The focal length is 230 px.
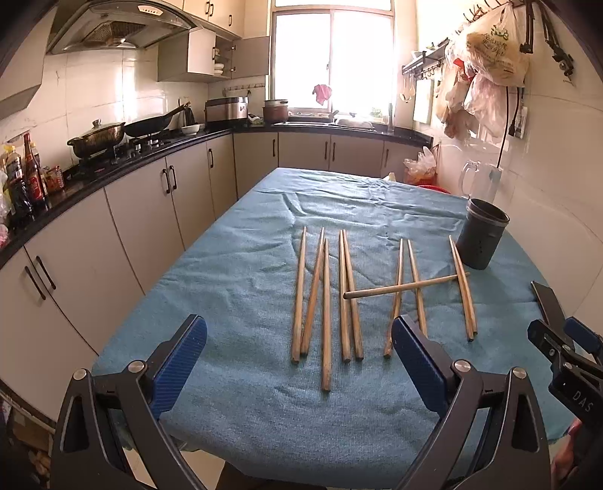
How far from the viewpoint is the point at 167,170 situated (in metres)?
0.95

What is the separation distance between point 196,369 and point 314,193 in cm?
44.7

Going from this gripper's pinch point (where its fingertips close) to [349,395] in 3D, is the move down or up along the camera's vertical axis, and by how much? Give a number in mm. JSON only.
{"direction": "down", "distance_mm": 86}

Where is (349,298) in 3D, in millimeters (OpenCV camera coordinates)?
(53, 50, 239)

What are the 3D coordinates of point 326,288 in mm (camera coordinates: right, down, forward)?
(31, 43, 268)

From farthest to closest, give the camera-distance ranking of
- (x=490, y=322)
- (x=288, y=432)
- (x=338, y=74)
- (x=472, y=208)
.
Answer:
1. (x=338, y=74)
2. (x=472, y=208)
3. (x=490, y=322)
4. (x=288, y=432)

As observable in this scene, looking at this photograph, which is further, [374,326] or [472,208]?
[472,208]

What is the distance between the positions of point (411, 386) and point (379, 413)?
4.3cm

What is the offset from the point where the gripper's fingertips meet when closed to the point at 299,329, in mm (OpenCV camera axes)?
(0, 41, 87)

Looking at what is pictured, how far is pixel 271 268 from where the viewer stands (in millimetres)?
304

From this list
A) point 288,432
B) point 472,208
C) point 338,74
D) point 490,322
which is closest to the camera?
point 288,432

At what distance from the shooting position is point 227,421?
139 mm

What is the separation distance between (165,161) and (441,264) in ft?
3.81

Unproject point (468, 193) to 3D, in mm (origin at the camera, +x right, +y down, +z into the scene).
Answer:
(491, -167, 530)

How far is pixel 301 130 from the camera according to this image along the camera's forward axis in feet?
4.73

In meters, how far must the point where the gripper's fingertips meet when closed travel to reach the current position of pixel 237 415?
0.11

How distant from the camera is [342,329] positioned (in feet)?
0.73

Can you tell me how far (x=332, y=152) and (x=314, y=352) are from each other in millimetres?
1518

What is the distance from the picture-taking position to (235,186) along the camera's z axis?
1768 millimetres

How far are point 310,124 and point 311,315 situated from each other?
175.1 cm

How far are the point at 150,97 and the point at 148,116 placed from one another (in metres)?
0.16

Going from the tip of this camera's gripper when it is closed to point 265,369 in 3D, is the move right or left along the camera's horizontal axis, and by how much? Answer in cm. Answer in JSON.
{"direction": "left", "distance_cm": 3.0}

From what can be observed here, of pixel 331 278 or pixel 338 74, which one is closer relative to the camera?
pixel 331 278

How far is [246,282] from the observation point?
27.8 cm

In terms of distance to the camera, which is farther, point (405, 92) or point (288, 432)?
point (405, 92)

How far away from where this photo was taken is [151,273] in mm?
963

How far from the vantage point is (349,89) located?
5.501 ft
